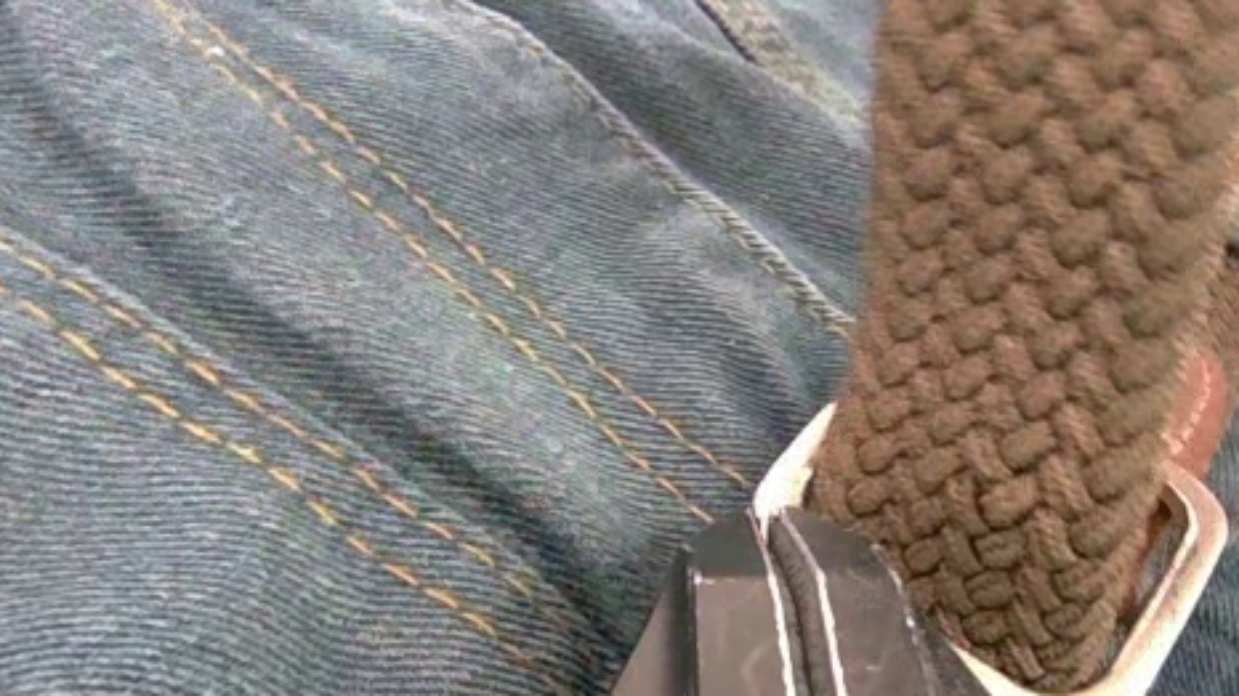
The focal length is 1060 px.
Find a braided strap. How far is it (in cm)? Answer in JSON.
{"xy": [1043, 245], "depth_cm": 7.6}
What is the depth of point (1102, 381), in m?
0.078
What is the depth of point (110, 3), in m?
0.111
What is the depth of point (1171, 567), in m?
0.095
